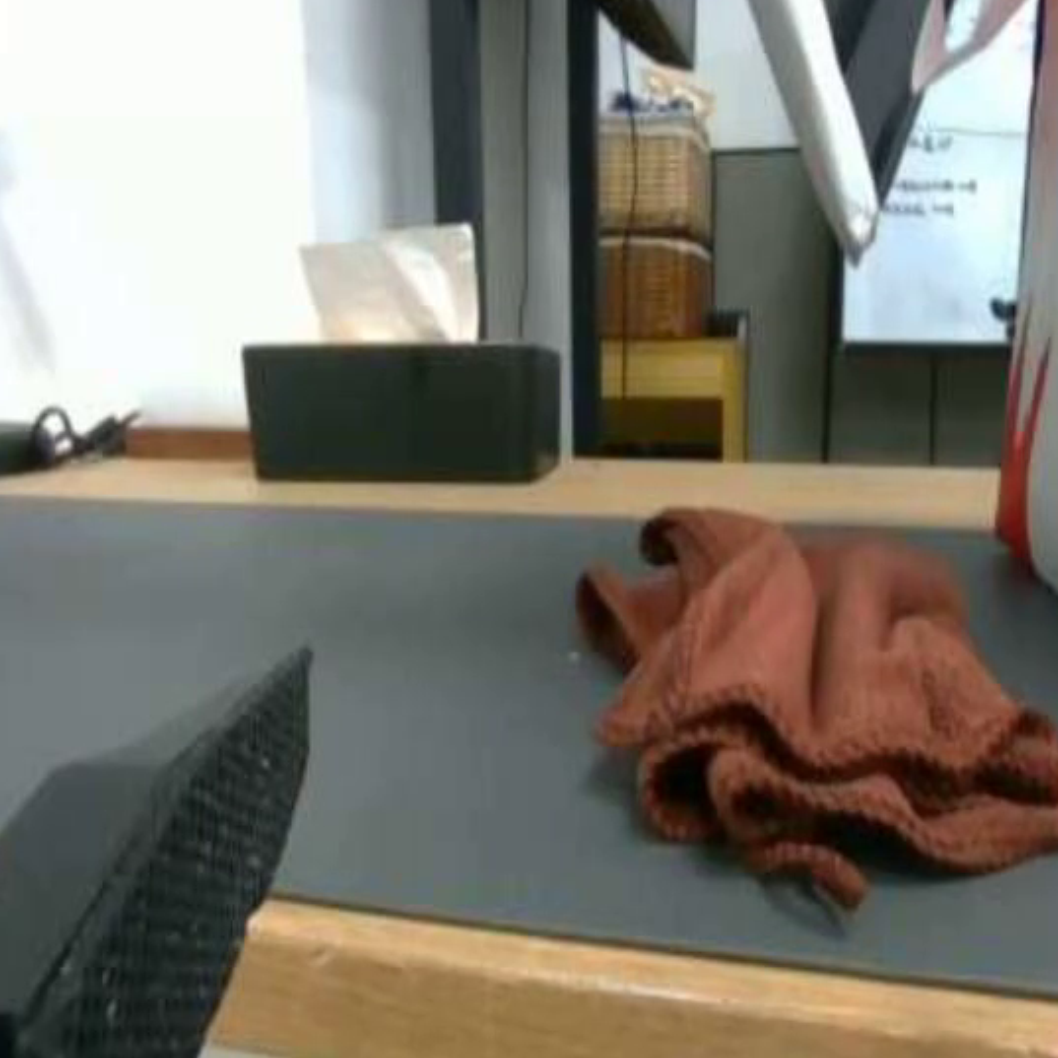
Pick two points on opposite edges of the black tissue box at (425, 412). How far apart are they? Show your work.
True size ≈ 23.9 cm
Opposite edges: (249, 412), (558, 412)
Size in pixels = 558 - 249 = 309 px
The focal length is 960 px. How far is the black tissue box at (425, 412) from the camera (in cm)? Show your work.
Distance = focal length × true size / size in pixels = 960 × 23.9 / 309 = 74.3 cm
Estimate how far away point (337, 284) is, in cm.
73.0
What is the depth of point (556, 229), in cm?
125.4
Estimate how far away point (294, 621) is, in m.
0.387
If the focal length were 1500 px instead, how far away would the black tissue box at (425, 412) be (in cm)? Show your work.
Distance = focal length × true size / size in pixels = 1500 × 23.9 / 309 = 116.0 cm
